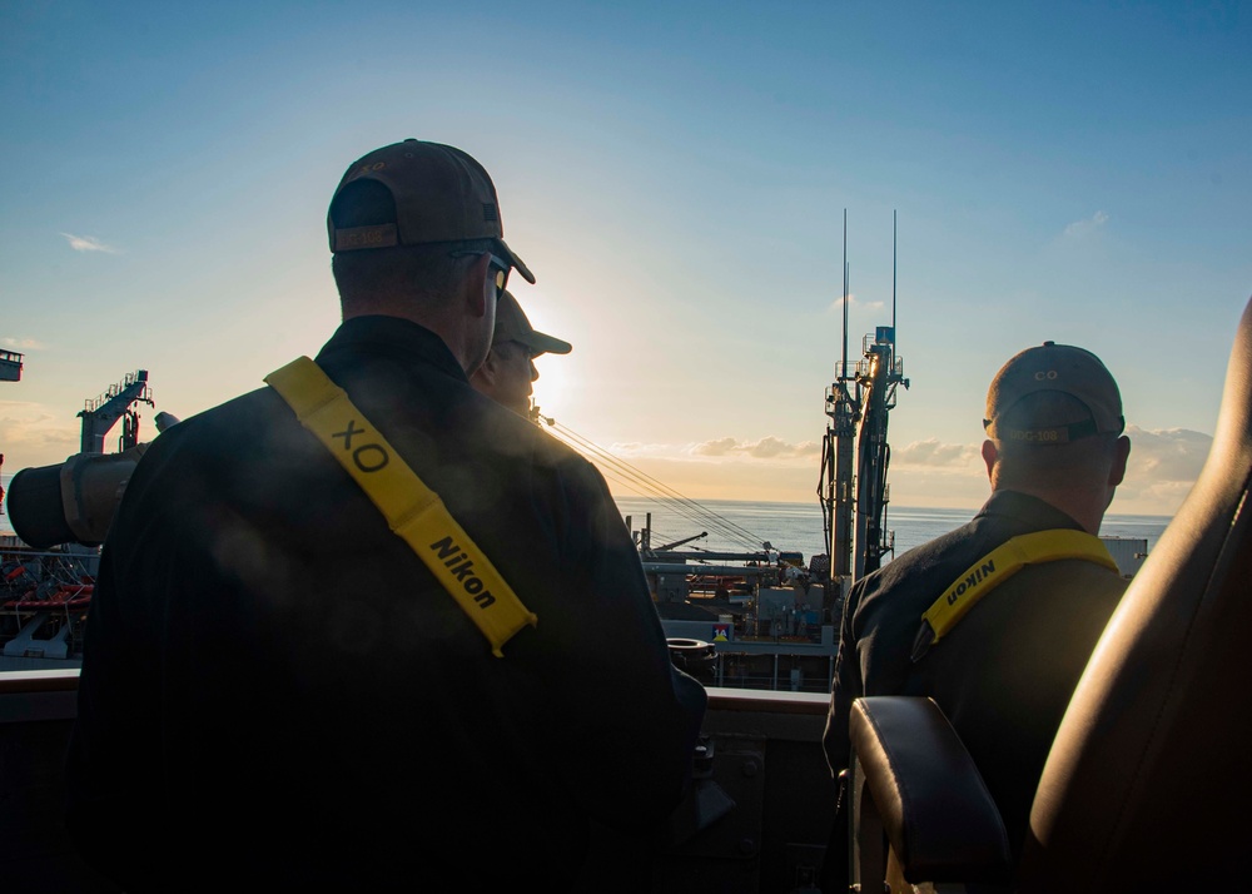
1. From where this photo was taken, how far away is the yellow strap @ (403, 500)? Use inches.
37.3 in.
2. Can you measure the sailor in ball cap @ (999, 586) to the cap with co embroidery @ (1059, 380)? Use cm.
33.1 cm.
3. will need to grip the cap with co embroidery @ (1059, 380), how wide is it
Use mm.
182 mm.
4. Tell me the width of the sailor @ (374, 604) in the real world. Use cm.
55.1 cm.
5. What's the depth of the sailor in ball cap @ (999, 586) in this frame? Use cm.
132.9 cm.
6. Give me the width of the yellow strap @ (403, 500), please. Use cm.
4.5 cm.
